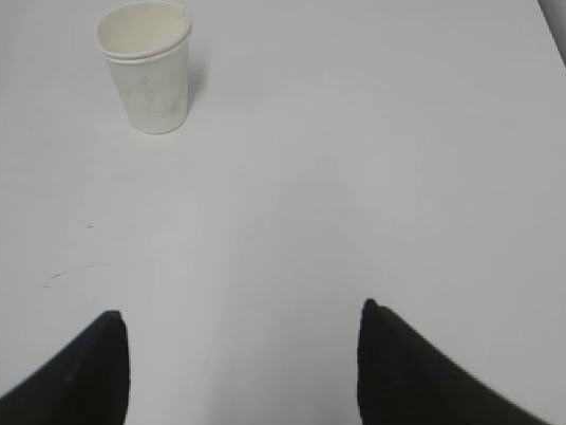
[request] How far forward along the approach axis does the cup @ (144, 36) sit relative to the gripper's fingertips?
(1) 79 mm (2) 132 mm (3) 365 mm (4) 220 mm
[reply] 3
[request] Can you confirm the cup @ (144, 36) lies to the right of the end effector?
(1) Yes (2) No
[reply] 2
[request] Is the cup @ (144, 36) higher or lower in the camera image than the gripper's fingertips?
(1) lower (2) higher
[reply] 2
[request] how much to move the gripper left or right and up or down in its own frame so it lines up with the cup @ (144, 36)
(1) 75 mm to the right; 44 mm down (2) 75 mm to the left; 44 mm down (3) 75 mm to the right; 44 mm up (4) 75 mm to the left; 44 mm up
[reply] 4
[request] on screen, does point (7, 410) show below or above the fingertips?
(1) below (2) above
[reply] 1
